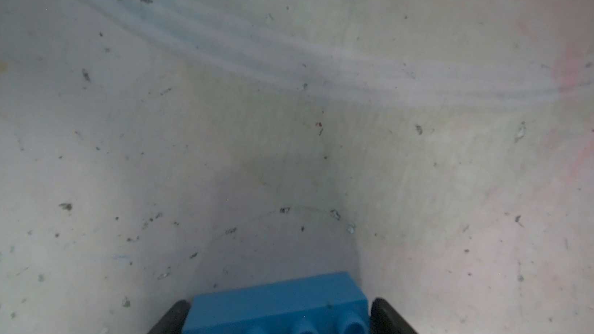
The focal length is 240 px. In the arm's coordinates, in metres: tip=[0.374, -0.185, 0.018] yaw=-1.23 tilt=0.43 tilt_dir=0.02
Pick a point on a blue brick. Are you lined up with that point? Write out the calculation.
Blue brick: pixel (278, 324)
Spot straight below the gripper: (279, 303)
Gap right in the picture ≈ -0.002 m
Gap up in the picture ≈ 0.002 m
Picture right, in the arm's axes = (cos(yaw), sin(yaw)) = (cos(-1.23), sin(-1.23)) = (0.334, -0.942)
Picture up, in the arm's axes = (-sin(yaw), cos(yaw)) = (0.942, 0.334)
Move = gap right * picture right + gap up * picture up = -0.002 * (0.334, -0.942) + 0.002 * (0.942, 0.334) = (0.001, 0.003) m
New position = tip + move = (0.374, -0.185) + (0.001, 0.003) = (0.375, -0.182) m
Distance to move = sqrt(0.001^2 + 0.003^2) = 0.003 m
Lined up (within 0.02 m)? 0.003 < 0.02, so yes
